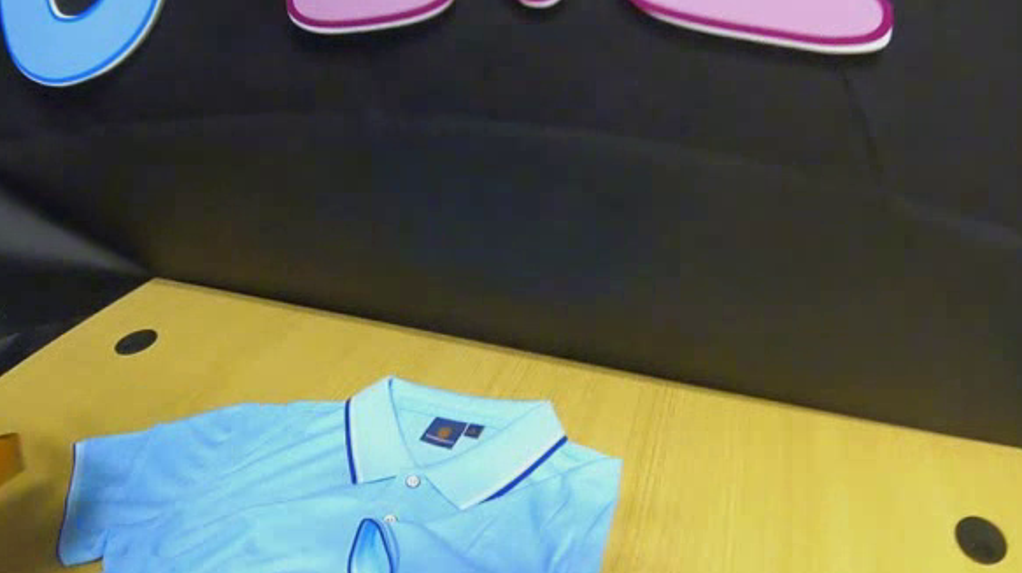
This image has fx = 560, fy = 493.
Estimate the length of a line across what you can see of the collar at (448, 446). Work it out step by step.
Actual span ≈ 15.3 cm
Edge pixels: (347, 430), (542, 461)
Span in the image = √((542 − 347)² + (461 − 430)²) = 197 px
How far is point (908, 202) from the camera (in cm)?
26.2
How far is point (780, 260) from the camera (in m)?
0.34
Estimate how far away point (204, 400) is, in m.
0.47
